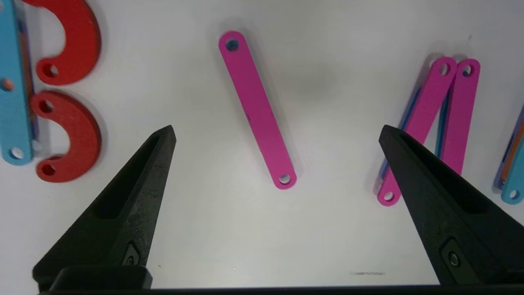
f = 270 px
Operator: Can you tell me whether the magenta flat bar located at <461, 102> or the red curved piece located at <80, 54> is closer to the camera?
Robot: The red curved piece
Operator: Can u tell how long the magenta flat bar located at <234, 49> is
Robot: Approximately 12.9 centimeters
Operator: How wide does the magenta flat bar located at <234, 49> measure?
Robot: Approximately 2.0 centimeters
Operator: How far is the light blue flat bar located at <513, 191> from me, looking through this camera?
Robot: Approximately 24.3 centimeters
